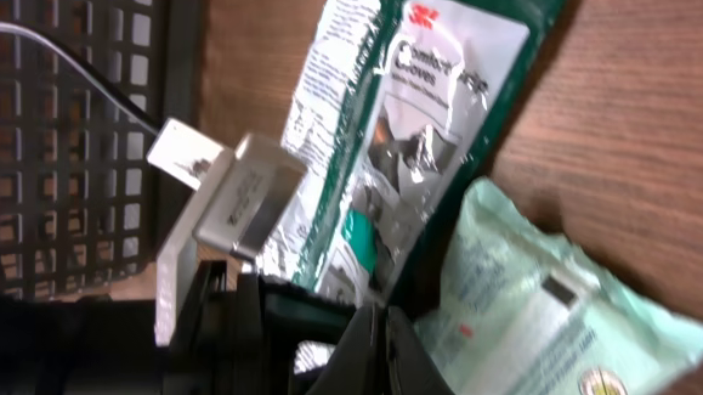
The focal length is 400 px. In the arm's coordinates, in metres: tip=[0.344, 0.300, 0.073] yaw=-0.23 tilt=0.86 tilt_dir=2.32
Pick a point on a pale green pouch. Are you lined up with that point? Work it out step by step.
Pale green pouch: pixel (543, 332)
Spot straight below the gripper: (502, 279)
Error right in the picture ≈ 0.015 m
Error up in the picture ≈ -0.015 m
Picture right, in the arm's axes = (cos(yaw), sin(yaw)) = (cos(-0.23), sin(-0.23)) = (0.974, -0.228)
Picture up, in the arm's axes = (-sin(yaw), cos(yaw)) = (0.228, 0.974)
Move = error right × picture right + error up × picture up = 0.015 × (0.974, -0.228) + (-0.015) × (0.228, 0.974) = (0.011, -0.018) m
Target = tip + move = (0.344, 0.300) + (0.011, -0.018) = (0.355, 0.282) m
Length of the move = √(0.011² + (-0.018)²) = 0.021 m
Lined up (within 0.02 m)? 0.021 ≥ 0.02, so no
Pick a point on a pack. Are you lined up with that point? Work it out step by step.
Pack: pixel (431, 28)
Spot straight below the gripper: (502, 279)
Error right in the picture ≈ -0.037 m
Error up in the picture ≈ 0.100 m
Picture right, in the arm's axes = (cos(yaw), sin(yaw)) = (cos(-0.23), sin(-0.23)) = (0.974, -0.228)
Picture up, in the arm's axes = (-sin(yaw), cos(yaw)) = (0.228, 0.974)
Move = error right × picture right + error up × picture up = -0.037 × (0.974, -0.228) + 0.100 × (0.228, 0.974) = (-0.013, 0.106) m
Target = tip + move = (0.344, 0.300) + (-0.013, 0.106) = (0.331, 0.406) m
Length of the move = √((-0.013)² + 0.106²) = 0.107 m
Lined up (within 0.02 m)? 0.107 ≥ 0.02, so no
